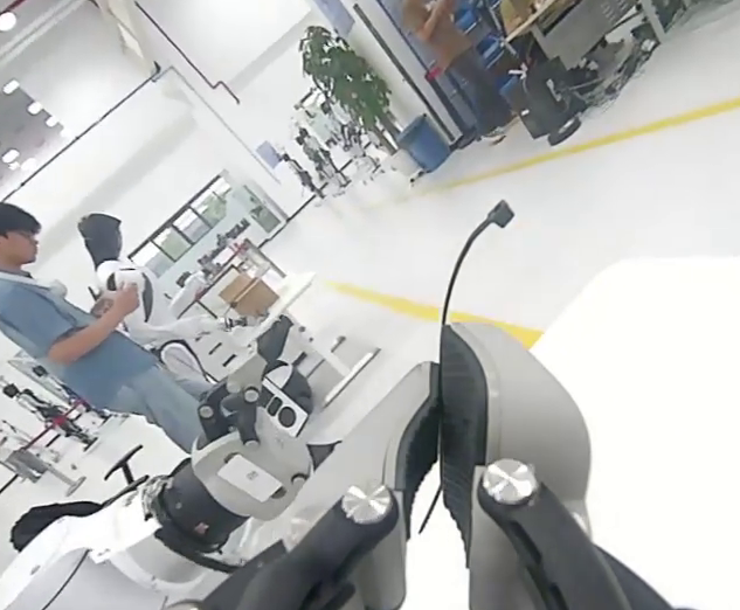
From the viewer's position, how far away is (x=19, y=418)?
19.869ft

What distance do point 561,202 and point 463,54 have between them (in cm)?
239.5

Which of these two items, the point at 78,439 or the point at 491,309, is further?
the point at 78,439

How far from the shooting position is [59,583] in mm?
358

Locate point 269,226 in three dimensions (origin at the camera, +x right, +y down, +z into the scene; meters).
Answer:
(-1.209, -0.954, 7.038)

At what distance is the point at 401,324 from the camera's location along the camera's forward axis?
3160mm

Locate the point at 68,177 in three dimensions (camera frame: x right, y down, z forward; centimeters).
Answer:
(-343.8, -142.8, 681.4)

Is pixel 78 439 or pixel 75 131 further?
pixel 75 131

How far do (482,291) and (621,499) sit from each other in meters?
2.364

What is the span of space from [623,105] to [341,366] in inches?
97.70

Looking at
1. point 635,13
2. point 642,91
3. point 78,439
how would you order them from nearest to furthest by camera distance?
point 642,91, point 635,13, point 78,439

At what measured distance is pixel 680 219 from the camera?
1941mm

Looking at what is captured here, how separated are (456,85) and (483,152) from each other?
66.1 cm

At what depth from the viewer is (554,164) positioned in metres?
3.440

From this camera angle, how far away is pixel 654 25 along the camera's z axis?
3570 mm

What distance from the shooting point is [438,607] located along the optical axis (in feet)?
1.572

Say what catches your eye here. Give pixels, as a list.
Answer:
- zip tie [499, 215]

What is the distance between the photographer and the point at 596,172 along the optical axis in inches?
112.58
